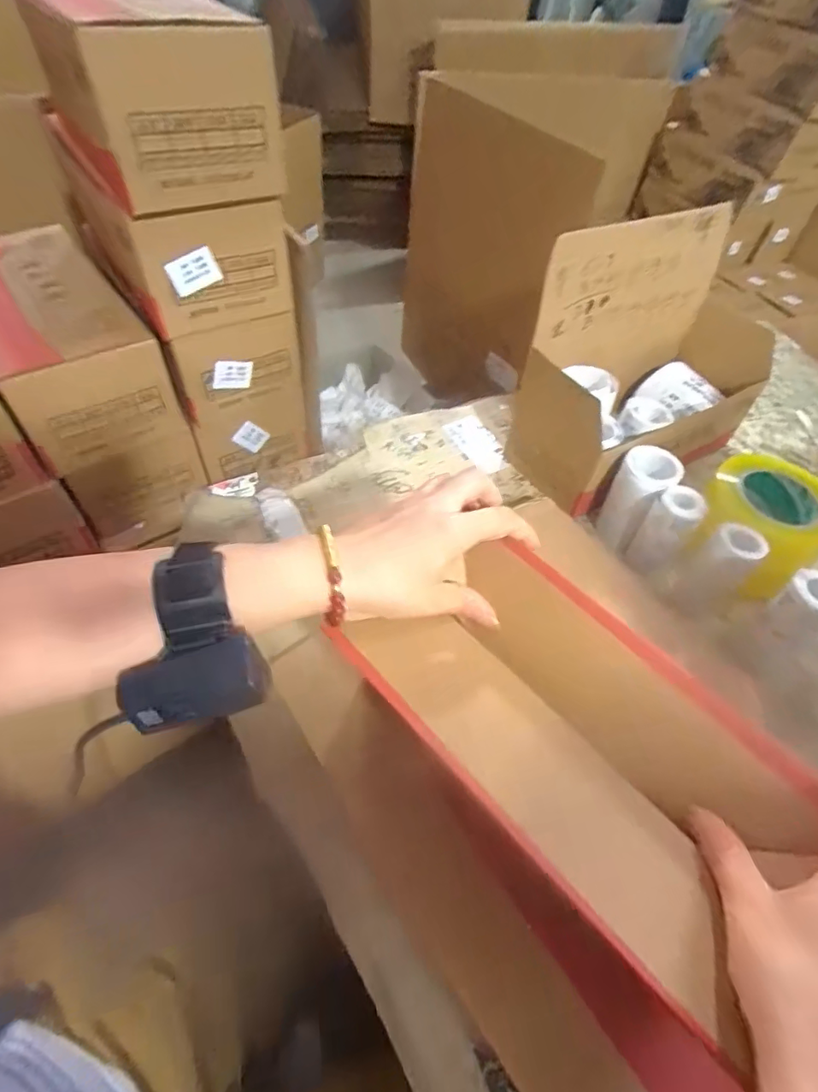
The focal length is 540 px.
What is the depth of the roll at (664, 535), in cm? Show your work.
Edges: (694, 488), (635, 570)
Physical span ≈ 10.3 cm
Span in the image = sqrt((694 - 635)^2 + (570 - 488)^2) = 101 px
Distance from the camera = focal length * physical span / span in the image = 540 * 10.3 / 101 = 55.1 cm
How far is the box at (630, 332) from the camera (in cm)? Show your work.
Edges: (585, 229), (585, 514)
Physical span ≈ 33.2 cm
Span in the image = 514 - 229 = 285 px
Distance from the camera = focal length * physical span / span in the image = 540 * 33.2 / 285 = 62.9 cm
